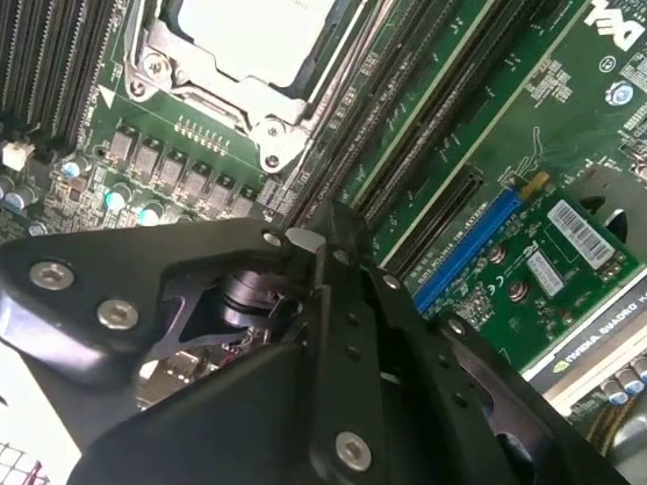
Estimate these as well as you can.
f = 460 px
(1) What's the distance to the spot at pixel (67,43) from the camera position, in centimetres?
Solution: 15.9 centimetres
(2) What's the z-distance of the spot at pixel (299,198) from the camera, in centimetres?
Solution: 18.5 centimetres
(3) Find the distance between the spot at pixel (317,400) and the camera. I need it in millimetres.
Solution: 71 millimetres
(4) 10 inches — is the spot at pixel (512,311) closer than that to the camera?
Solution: Yes
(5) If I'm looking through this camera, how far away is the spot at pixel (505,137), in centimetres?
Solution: 17.1 centimetres
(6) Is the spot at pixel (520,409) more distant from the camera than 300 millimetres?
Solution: No
